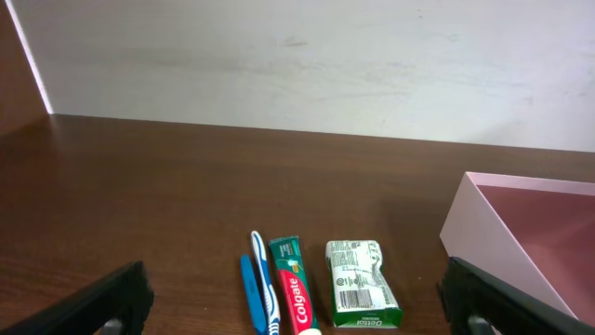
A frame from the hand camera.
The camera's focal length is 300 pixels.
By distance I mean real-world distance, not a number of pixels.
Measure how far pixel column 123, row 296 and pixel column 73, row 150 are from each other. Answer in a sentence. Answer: The real-world distance between pixel column 123, row 296 and pixel column 73, row 150 is approximately 21.9 inches.
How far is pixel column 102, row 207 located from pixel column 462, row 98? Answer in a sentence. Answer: The distance separating pixel column 102, row 207 and pixel column 462, row 98 is roughly 24.8 inches.
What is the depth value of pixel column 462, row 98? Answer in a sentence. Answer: Pixel column 462, row 98 is at a depth of 22.9 inches.
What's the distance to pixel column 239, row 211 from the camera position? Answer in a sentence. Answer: From the lens, pixel column 239, row 211 is about 15.5 inches away.
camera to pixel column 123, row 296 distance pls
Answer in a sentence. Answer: The distance from the camera to pixel column 123, row 296 is 3.2 inches.
